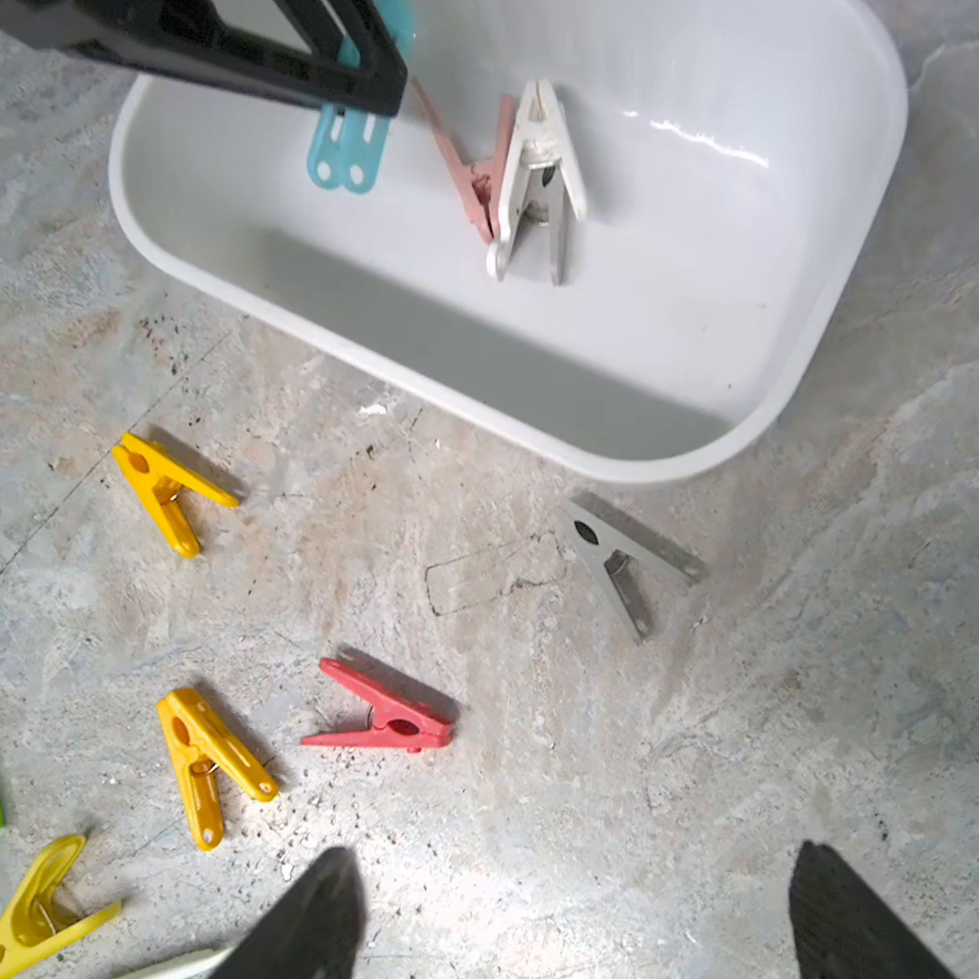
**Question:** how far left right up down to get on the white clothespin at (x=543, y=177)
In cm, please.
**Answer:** left: 0.9cm and up: 9.7cm

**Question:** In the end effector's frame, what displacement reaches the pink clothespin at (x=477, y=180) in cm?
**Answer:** left: 3.7cm, up: 9.6cm and forward: 22.3cm

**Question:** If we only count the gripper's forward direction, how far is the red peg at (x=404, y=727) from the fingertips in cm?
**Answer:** ~11.0cm

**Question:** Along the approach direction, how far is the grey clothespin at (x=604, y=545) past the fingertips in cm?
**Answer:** ~13.8cm

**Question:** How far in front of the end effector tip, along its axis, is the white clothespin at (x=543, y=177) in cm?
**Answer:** ~22.3cm

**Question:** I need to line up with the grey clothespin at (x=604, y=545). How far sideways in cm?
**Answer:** right: 1.5cm

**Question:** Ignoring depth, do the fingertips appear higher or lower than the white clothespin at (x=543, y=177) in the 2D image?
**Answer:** lower

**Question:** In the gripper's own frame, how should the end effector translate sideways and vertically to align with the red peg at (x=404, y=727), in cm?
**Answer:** left: 5.9cm and down: 7.3cm

